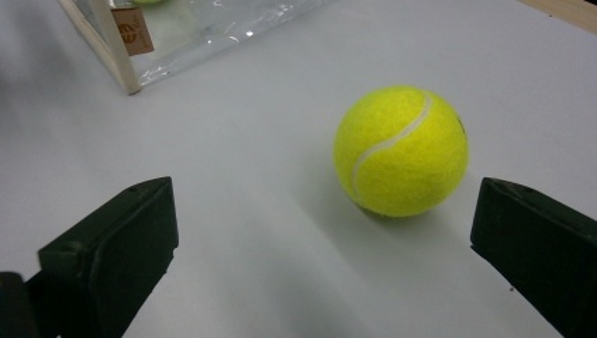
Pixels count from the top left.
Comparing point (173,271) with the loose tennis ball at (400,149), the nearer to the camera is the loose tennis ball at (400,149).
Depth comparison of point (172,135) and point (403,202): the farther is point (172,135).
The distance from the camera to point (238,14) comes out to 288 mm.
